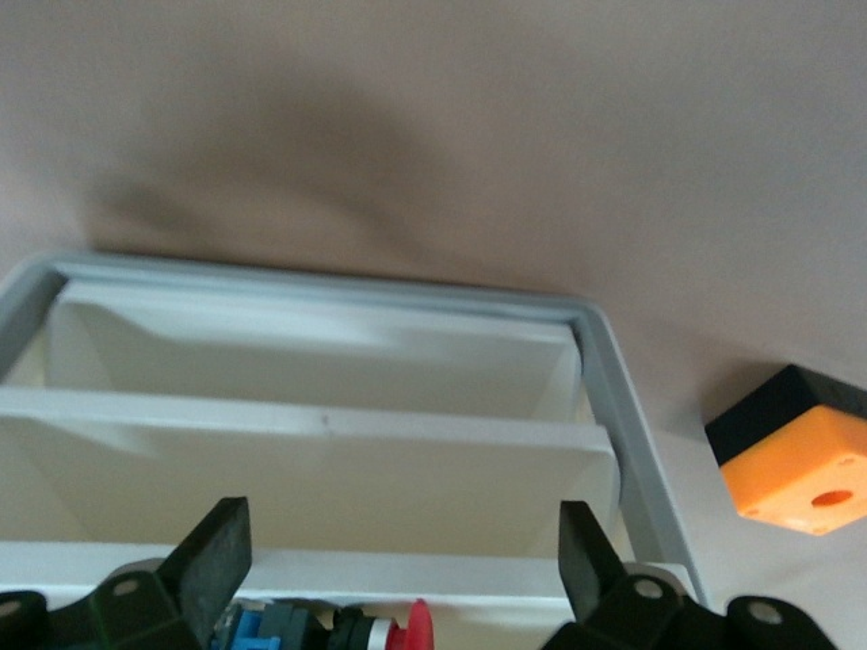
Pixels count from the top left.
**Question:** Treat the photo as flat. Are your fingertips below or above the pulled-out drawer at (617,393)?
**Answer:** Below

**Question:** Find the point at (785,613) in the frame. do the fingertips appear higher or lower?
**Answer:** Higher

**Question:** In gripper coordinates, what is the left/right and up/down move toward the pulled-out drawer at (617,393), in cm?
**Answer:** Right 9.3 cm and up 2.6 cm

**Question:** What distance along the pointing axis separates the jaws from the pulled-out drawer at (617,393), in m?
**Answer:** 0.081 m

